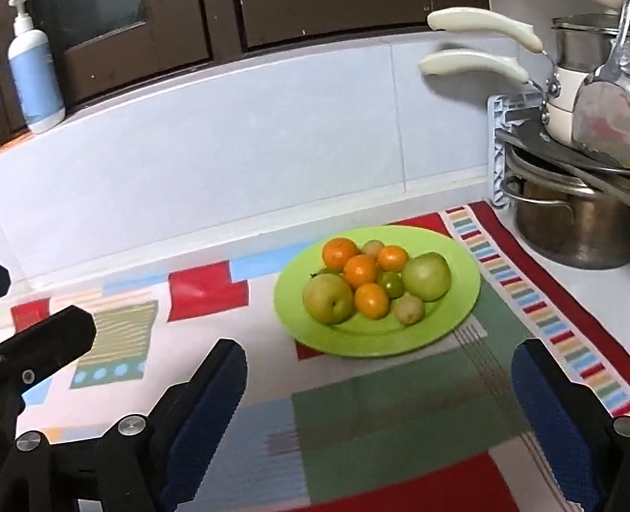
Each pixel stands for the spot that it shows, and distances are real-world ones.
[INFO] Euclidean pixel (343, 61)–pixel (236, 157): 0.173 m
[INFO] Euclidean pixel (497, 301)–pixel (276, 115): 0.328 m
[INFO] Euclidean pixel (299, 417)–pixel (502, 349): 0.189 m
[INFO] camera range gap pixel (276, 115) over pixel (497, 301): 0.074 m
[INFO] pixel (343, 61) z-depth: 0.435 m
